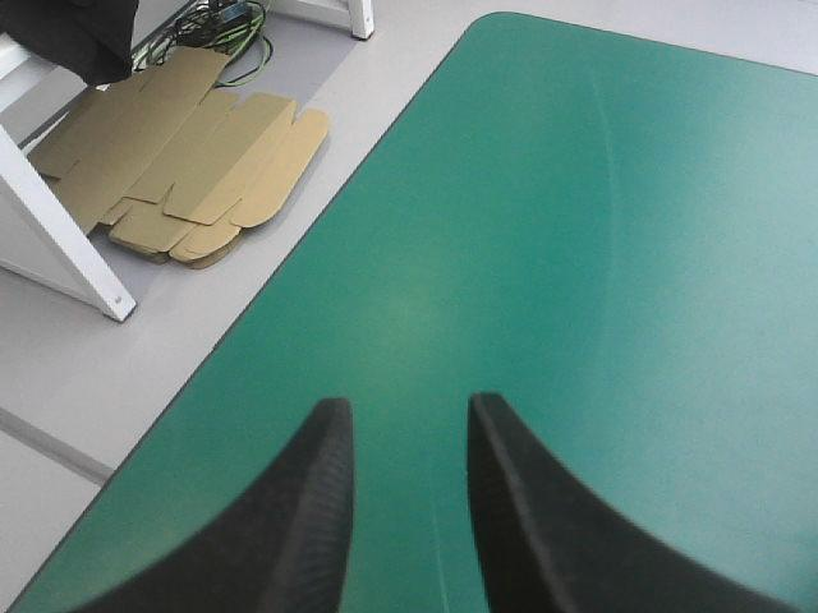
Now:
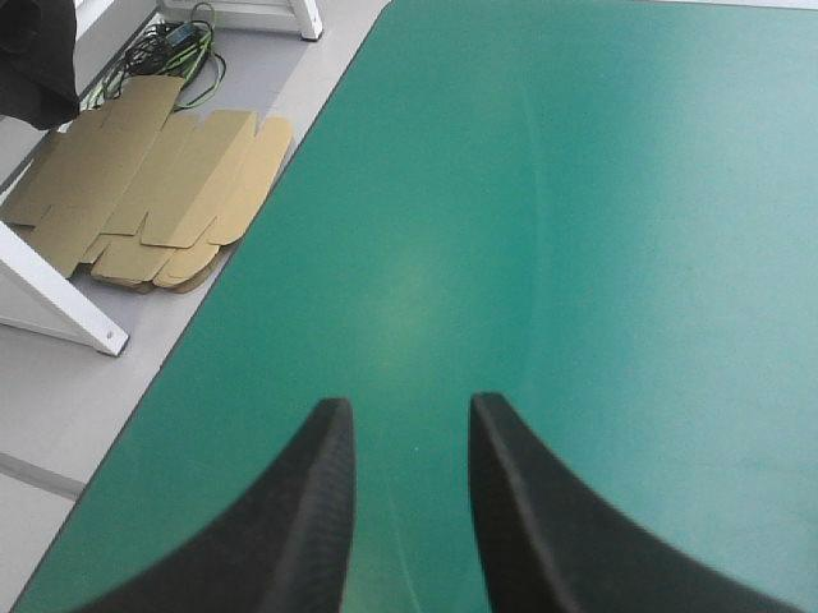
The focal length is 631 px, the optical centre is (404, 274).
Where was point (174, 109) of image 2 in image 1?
[215, 85]
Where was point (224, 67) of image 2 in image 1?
[270, 51]
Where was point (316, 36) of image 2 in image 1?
[366, 35]
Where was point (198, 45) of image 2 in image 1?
[249, 25]
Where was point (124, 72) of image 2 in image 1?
[171, 40]
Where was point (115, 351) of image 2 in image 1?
[121, 317]
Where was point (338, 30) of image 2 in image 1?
[389, 33]
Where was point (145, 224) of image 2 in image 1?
[170, 194]
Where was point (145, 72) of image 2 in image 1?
[191, 43]
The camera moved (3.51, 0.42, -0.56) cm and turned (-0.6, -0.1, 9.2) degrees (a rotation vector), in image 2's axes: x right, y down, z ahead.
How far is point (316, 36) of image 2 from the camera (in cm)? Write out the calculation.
Same point in image 1: (366, 35)
Lens distortion: small
Corrected for the turn = (366, 35) rotated by (0.6, 0.1, -9.2) degrees = (329, 37)
Parallax in x = 329 − 316 = 13 px
Pixels from centre = 329 − 404 = -75 px
Depth = (focal length × move right − pixels from centre × move ahead) / parallax = (631 × 3.51 − (-75) × (-0.56)) / 13 = (2214.81 − 42) / 13 = 2172.81 / 13 = 167.1 cm
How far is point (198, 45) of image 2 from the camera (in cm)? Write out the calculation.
Same point in image 1: (249, 25)
Lens distortion: small
Corrected for the turn = (249, 25) rotated by (0.6, 0.1, -9.2) degrees = (211, 46)
Parallax in x = 211 − 198 = 13 px
Pixels from centre = 211 − 404 = -193 px
Depth = (focal length × move right − pixels from centre × move ahead) / parallax = (631 × 3.51 − (-193) × (-0.56)) / 13 = (2214.81 − 108.08) / 13 = 2106.73 / 13 = 162.1 cm
